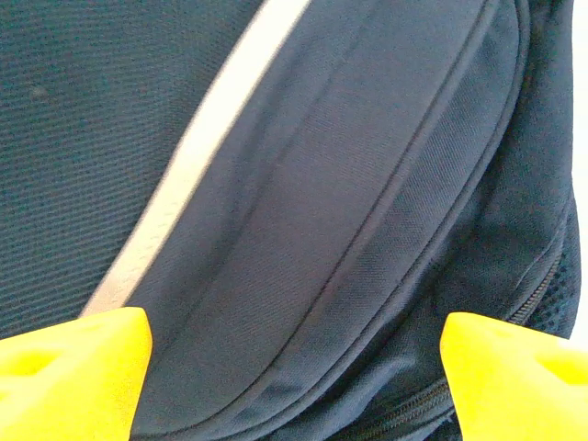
Prompt: the move, not forward, that aims the claw at the strap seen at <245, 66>? [centimeters] Leave out the unit. Use signs: + is right and up.
Response: (-1.5, 6.1)

Prompt: the move, not forward, that aims the claw at the bag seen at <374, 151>? [centimeters] Leave out the unit. Use signs: + is right and up.
Response: (2.3, 3.8)

Prompt: the move, not forward, that aims the claw at the zipper seen at <435, 395>? [centimeters] Leave out the unit. Count right and up as positive.
Response: (5.3, -5.0)

Prompt: After a 7 centimeters push forward along its pointing axis, is the end effector still shy of the bag?
Response: no

Prompt: How far away from the viewer does the zipper seen at <435, 395> sit? [centimeters] Leave out the unit.
Response: 13.4

